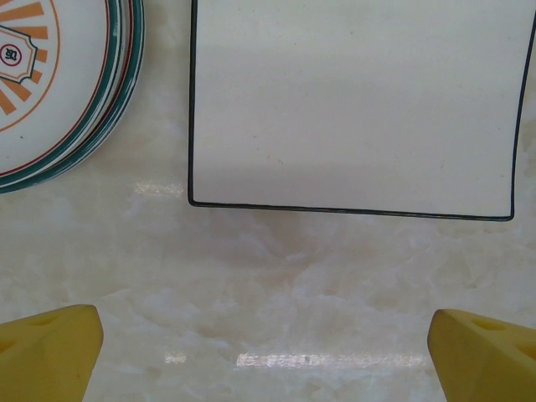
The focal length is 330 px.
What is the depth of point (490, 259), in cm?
24.7
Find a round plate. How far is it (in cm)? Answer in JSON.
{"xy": [65, 77], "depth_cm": 17.9}
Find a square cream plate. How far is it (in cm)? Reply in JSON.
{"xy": [360, 106], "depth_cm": 22.4}
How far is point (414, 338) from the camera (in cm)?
25.4
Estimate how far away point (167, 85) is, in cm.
21.4
